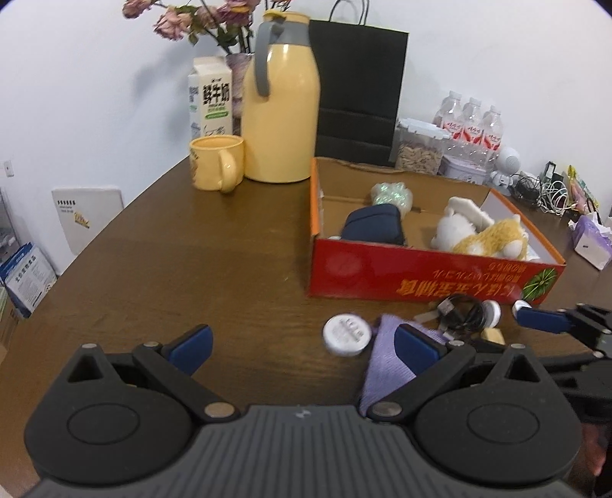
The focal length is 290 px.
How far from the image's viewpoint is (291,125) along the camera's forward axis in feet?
1.450

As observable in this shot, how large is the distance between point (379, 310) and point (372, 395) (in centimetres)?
11.6

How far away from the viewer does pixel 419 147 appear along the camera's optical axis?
0.550 meters

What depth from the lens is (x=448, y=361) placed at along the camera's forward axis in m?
0.081

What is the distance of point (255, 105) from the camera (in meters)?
0.420

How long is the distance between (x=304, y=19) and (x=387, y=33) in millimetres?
186

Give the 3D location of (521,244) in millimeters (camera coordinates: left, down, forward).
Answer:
(-228, -12, 238)

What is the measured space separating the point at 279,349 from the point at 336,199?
289mm

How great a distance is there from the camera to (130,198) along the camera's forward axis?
2.719 feet

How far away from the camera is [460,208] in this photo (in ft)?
1.054

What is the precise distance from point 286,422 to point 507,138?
34.63 inches

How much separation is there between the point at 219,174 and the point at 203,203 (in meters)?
0.057

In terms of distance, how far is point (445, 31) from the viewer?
474 millimetres

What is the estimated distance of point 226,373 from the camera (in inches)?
8.13

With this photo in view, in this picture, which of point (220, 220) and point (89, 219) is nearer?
point (220, 220)

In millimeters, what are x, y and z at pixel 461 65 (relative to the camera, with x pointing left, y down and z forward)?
(-394, -480, 519)

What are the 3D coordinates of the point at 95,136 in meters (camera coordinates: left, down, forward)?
(0.689, -0.396, 0.694)

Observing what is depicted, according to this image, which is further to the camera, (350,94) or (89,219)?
(89,219)

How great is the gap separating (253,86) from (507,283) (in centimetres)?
45.8

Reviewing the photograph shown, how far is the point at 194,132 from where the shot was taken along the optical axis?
21.14 inches

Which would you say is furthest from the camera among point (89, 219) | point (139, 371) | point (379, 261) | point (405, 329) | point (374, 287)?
point (89, 219)

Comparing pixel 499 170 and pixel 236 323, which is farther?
pixel 499 170

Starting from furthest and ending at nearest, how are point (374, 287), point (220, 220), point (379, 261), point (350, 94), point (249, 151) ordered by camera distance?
point (350, 94)
point (249, 151)
point (220, 220)
point (374, 287)
point (379, 261)
